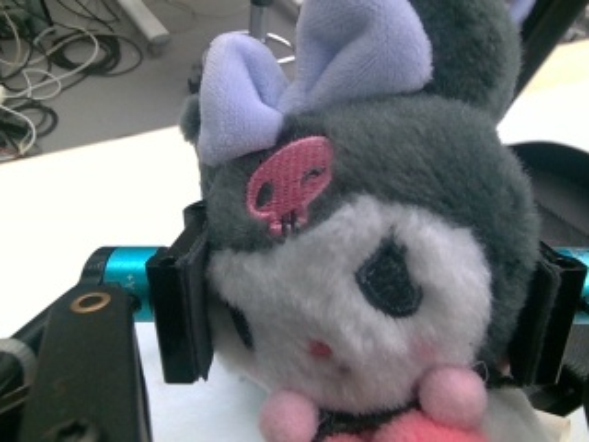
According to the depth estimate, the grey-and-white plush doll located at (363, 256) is 7.2 centimeters from the camera.
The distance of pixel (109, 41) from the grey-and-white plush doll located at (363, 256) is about 153.7 centimeters.
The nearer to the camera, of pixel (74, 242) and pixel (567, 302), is pixel (567, 302).
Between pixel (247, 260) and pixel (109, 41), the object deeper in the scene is pixel (109, 41).
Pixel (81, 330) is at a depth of 6.5 centimeters.
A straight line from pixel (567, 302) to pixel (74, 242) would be 23.5 centimeters long.
